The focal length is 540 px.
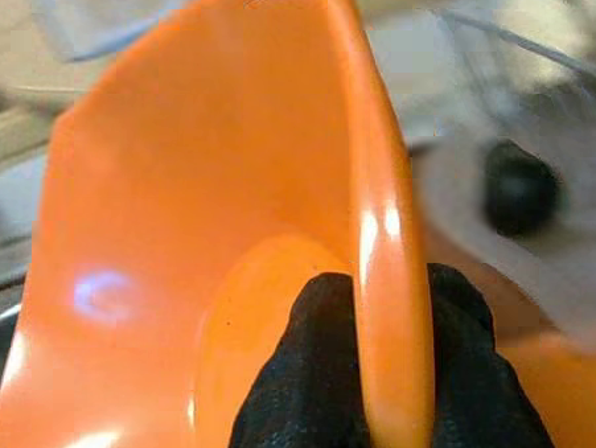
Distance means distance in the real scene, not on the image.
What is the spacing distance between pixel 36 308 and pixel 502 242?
23.9cm

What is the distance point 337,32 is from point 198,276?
13.1 centimetres

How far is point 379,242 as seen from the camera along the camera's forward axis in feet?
0.202

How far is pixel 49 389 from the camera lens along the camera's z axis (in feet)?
0.661

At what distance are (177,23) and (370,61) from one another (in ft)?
0.247

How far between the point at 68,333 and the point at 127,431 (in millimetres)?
44

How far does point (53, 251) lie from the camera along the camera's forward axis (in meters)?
0.205

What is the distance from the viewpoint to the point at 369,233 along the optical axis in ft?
0.205

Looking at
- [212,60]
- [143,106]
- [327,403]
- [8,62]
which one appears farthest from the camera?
[8,62]

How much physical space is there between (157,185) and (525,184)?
0.632 feet

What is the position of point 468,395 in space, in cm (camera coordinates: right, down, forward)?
(1.9, 2.0, 5.9)

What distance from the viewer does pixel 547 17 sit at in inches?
14.17

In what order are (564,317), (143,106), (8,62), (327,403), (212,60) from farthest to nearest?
(8,62), (564,317), (143,106), (212,60), (327,403)

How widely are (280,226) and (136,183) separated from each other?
0.059 meters

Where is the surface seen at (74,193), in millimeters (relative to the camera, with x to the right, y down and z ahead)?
(-81, -11, 198)

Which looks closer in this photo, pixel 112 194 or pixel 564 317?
pixel 112 194

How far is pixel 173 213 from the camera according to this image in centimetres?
18.9

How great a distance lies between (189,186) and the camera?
18.0 centimetres

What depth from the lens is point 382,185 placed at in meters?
0.065

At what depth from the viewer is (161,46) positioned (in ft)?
0.468

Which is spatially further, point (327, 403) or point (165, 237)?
point (165, 237)

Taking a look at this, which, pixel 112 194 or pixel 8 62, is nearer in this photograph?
pixel 112 194

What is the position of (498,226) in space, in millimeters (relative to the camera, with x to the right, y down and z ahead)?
(114, 2, 296)
